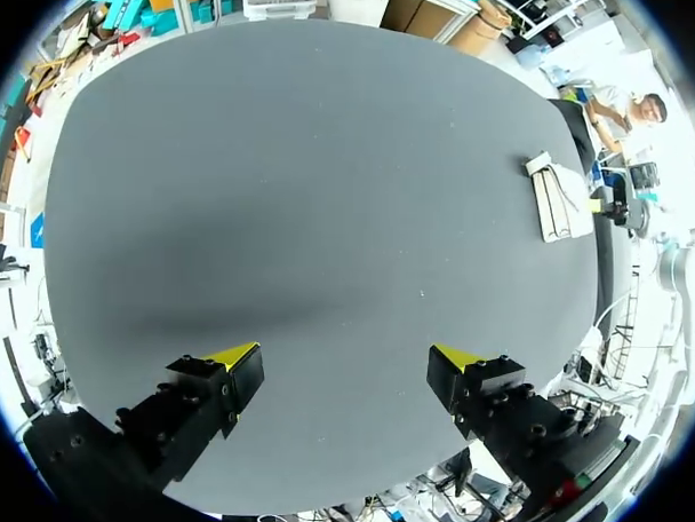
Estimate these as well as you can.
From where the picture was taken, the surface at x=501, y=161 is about 291 millimeters away.
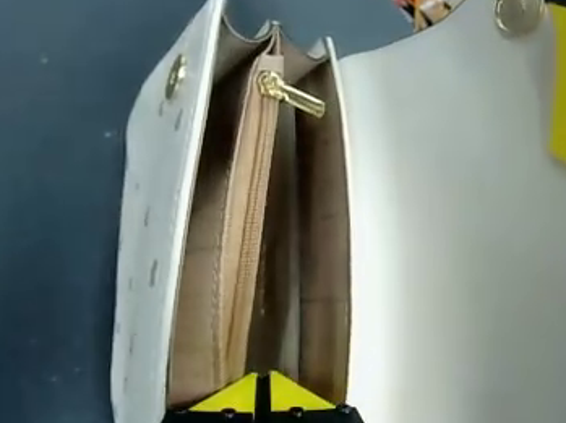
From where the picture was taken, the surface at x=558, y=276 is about 72 millimeters away.
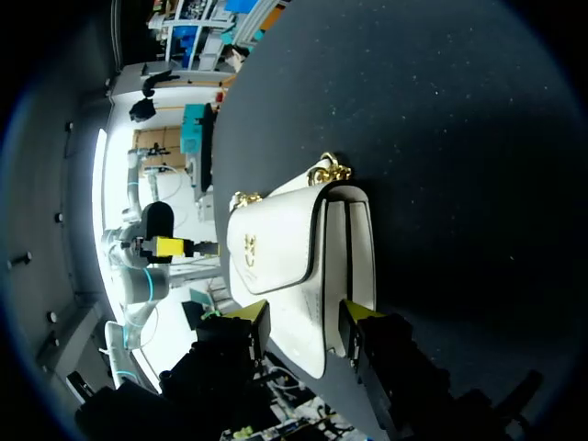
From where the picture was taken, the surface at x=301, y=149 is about 191 millimeters away.
